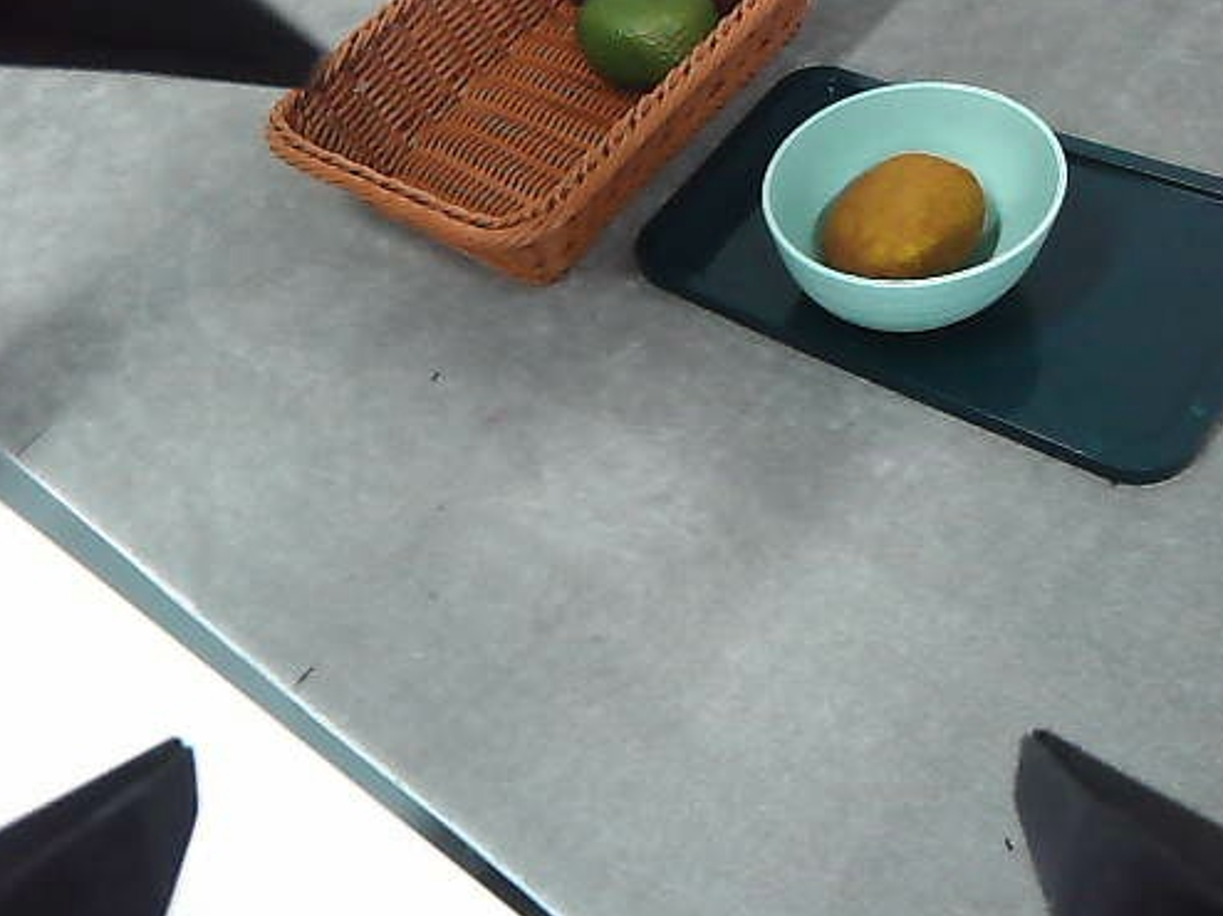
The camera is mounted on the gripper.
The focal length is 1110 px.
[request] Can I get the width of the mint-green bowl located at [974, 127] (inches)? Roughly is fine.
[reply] 5
